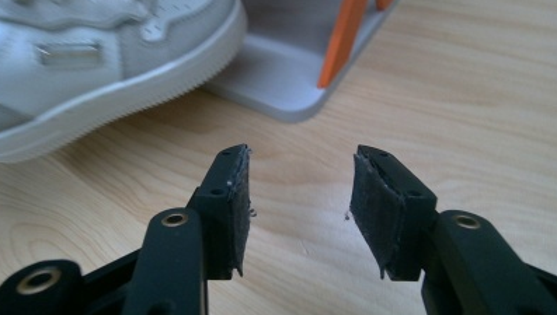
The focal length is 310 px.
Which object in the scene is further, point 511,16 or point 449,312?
point 511,16

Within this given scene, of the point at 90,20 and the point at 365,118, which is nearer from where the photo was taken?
the point at 90,20

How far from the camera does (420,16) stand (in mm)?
271

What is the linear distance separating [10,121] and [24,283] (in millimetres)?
135

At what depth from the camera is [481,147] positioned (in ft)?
0.619

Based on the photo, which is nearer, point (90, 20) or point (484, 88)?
point (90, 20)

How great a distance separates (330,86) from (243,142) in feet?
0.242

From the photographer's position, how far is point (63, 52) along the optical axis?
136 millimetres

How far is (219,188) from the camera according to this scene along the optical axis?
74 mm

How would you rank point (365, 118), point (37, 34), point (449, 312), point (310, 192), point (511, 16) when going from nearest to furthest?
point (449, 312) → point (37, 34) → point (310, 192) → point (365, 118) → point (511, 16)

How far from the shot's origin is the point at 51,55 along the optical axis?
0.135m

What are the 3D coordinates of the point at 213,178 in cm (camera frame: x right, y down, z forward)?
(-1.7, 0.6, 8.0)

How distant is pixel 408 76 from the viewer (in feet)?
0.755

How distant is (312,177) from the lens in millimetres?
189

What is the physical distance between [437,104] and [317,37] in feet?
0.350

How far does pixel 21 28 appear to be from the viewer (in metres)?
0.130

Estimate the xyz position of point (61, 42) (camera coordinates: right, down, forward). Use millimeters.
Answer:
(-98, -52, 135)

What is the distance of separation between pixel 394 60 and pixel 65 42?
0.217 m

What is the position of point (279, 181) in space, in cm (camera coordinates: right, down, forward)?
(0.1, 1.5, 19.0)

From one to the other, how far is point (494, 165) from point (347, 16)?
12.7 cm

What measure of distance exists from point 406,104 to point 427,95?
0.057ft

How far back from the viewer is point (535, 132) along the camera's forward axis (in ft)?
0.626

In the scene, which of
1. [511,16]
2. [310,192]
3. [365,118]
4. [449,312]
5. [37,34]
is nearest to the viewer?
[449,312]
